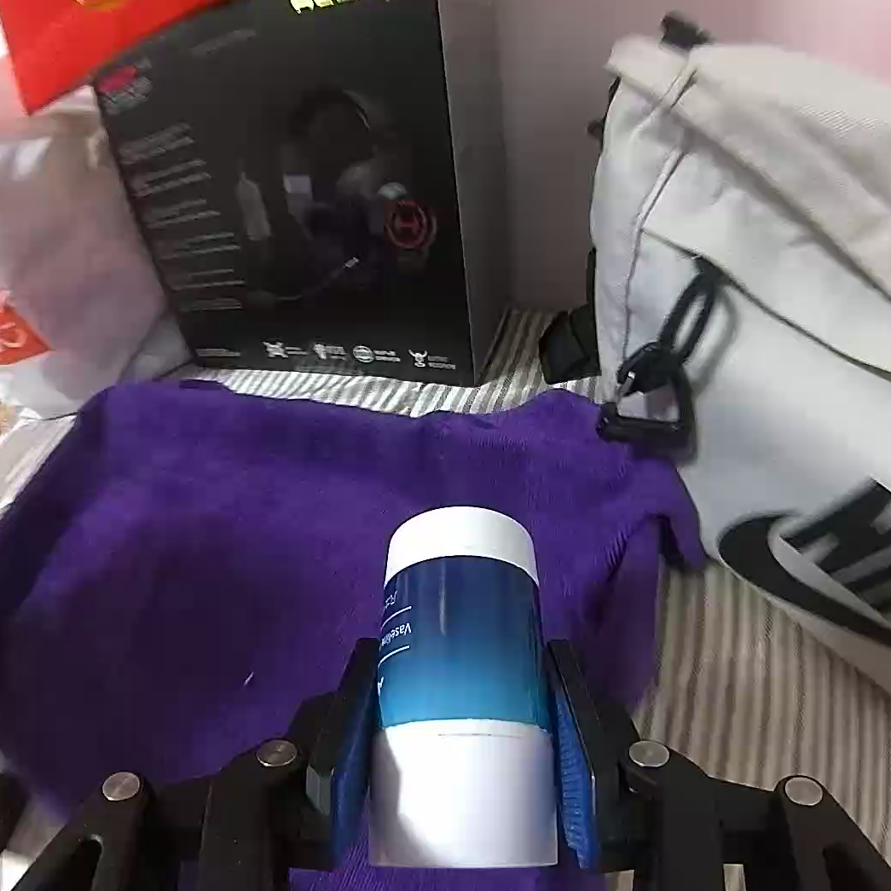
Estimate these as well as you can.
Q1. Give me the width of the blue-and-white Vaseline bottle, please. Report lengths in centimetres. Round it. Don't use digits.
A1. Three centimetres

Q2. What is the depth value of the purple towel at pixel column 184, row 577 in centimetres? Round it. Don't use digits.
A2. Twenty-two centimetres

